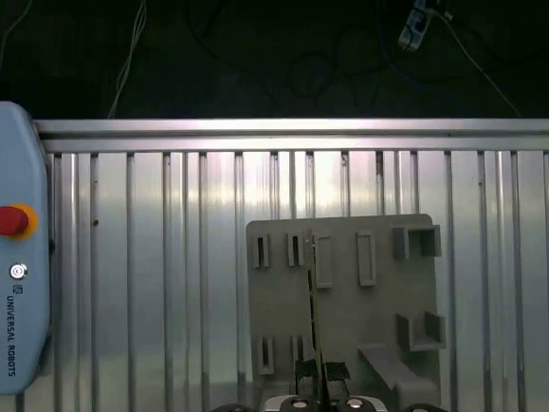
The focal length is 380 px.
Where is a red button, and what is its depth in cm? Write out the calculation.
Pixel: (10, 220)
Opposite edges: (10, 206), (10, 235)
Span in the image = 235 - 206 = 29 px
Actual span ≈ 2.8 cm
Depth = focal length * actual span / span in the image = 380 * 2.8 / 29 = 36.7 cm
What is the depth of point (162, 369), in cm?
40.7
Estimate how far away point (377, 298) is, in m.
0.411
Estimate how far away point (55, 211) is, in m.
0.409
